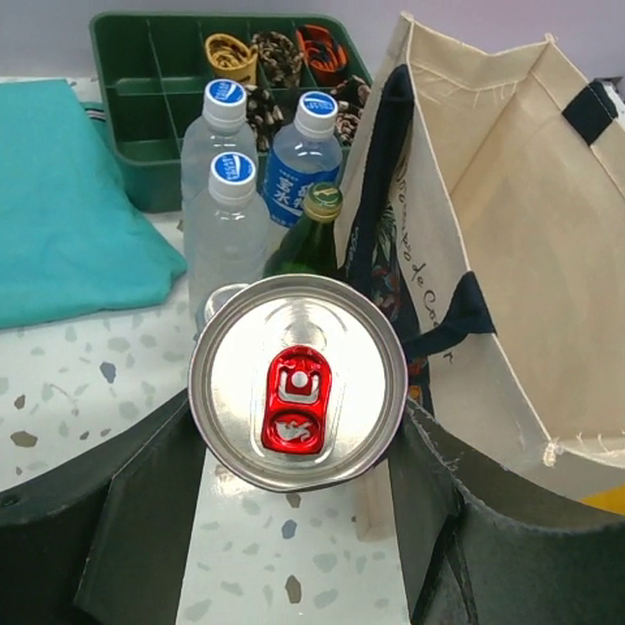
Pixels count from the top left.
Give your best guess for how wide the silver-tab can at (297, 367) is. about 5.1 cm
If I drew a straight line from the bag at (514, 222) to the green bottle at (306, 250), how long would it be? about 19.5 cm
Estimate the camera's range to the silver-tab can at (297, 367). about 11.8 cm
